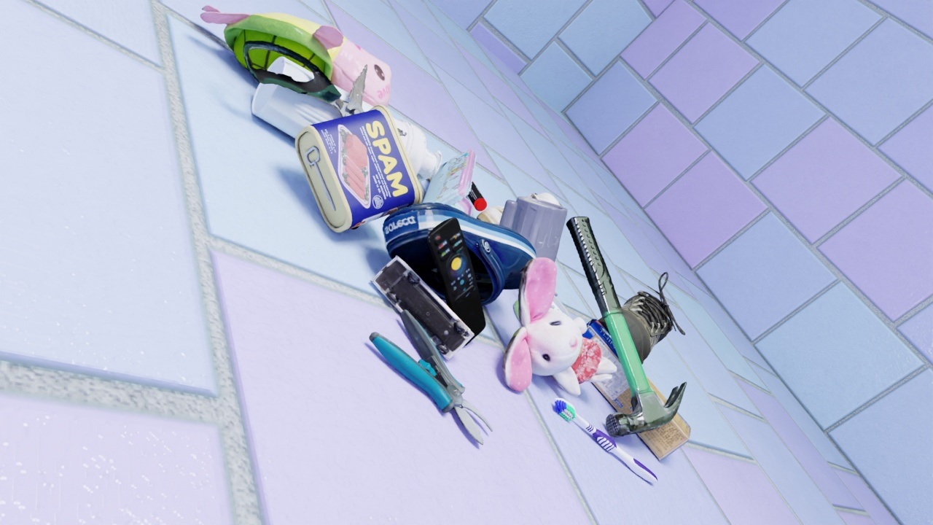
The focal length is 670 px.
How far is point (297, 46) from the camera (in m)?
0.773
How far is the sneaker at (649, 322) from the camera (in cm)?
106.3
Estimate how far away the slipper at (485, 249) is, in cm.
76.2
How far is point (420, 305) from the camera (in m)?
0.660
